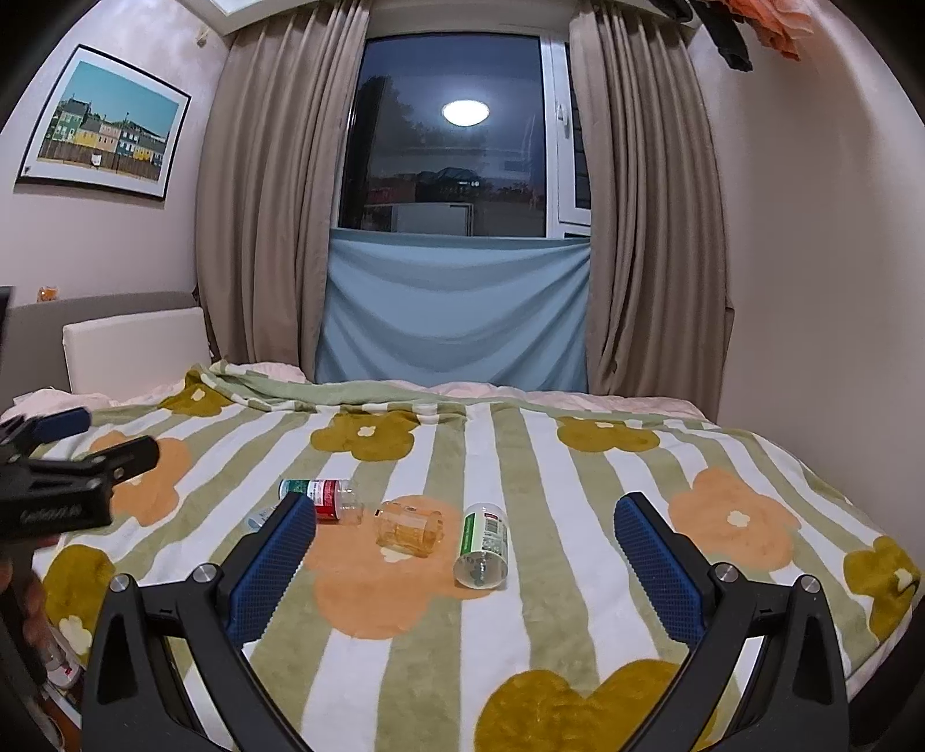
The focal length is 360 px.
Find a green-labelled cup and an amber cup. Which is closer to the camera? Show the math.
Green-labelled cup: pixel (483, 547), depth ≈ 36.5 cm
Amber cup: pixel (409, 527), depth ≈ 43.0 cm
Comparison: 36.5 < 43.0
Answer: green-labelled cup
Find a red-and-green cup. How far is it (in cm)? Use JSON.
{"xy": [324, 498], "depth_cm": 47.3}
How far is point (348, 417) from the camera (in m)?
0.878
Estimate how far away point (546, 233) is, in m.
1.279
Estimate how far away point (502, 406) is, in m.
0.907
